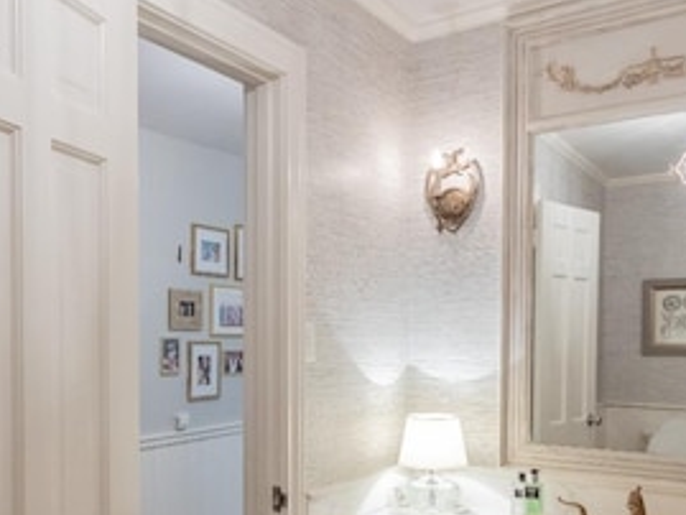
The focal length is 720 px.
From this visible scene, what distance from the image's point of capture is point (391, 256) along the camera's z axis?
2633 mm

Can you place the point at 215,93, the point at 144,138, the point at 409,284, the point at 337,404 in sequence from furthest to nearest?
the point at 144,138 → the point at 215,93 → the point at 409,284 → the point at 337,404

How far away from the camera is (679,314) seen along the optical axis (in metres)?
2.38

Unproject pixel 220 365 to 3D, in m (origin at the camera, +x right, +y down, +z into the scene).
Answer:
(-0.78, 0.70, 4.41)

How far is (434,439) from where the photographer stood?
90.4 inches

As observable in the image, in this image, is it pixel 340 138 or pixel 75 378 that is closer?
pixel 75 378

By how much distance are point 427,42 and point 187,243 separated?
2011mm

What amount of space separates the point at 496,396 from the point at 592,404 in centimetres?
31

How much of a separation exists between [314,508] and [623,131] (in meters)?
1.56

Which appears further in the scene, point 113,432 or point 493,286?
point 493,286

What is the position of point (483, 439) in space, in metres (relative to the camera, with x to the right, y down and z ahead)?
(0.48, 0.65, 2.54)

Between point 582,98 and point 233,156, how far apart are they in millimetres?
2626

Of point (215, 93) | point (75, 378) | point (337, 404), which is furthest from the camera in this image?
point (215, 93)

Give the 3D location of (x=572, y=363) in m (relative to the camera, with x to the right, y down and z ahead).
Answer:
(0.76, 0.37, 2.50)

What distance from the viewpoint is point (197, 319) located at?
14.0 ft

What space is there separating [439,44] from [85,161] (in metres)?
1.82

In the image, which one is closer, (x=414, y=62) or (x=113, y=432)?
(x=113, y=432)

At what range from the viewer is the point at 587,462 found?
2387 millimetres

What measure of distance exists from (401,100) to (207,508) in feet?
8.84

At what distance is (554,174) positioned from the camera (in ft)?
8.54

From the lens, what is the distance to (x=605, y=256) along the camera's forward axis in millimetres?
2497

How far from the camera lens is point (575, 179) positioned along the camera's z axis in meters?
2.58

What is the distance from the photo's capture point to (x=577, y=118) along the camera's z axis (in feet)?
8.42
